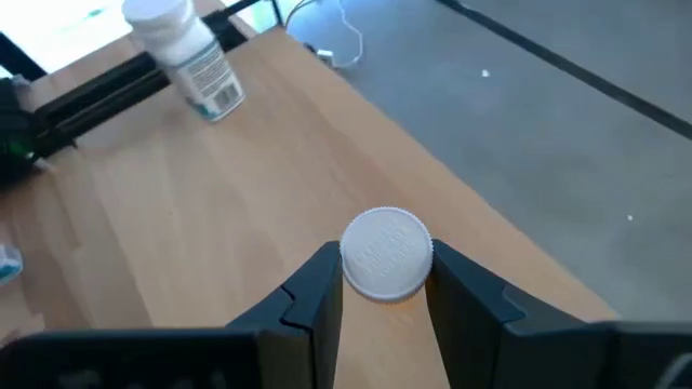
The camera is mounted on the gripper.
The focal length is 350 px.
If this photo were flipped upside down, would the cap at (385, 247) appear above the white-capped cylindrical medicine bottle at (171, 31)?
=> Yes
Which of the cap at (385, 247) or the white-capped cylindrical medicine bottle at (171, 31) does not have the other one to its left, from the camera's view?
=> The white-capped cylindrical medicine bottle
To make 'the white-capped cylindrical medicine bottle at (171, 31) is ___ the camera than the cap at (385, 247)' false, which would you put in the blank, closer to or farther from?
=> Closer to
